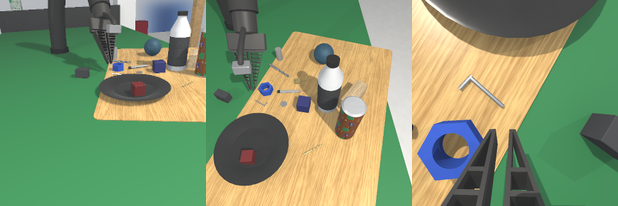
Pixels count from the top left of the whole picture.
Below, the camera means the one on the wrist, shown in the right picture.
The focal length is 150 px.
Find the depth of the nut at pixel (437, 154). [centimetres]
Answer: Depth: 10.8 cm.
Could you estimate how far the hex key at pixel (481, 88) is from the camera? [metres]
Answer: 0.123 m from the camera.
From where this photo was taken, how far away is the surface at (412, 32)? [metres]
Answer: The surface at (412, 32) sits about 0.118 m away.
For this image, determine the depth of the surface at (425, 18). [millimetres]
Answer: I'd say 120 mm.
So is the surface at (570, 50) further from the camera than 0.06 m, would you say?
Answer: Yes.
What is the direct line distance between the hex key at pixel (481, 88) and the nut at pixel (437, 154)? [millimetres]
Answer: About 60 mm, straight-line.
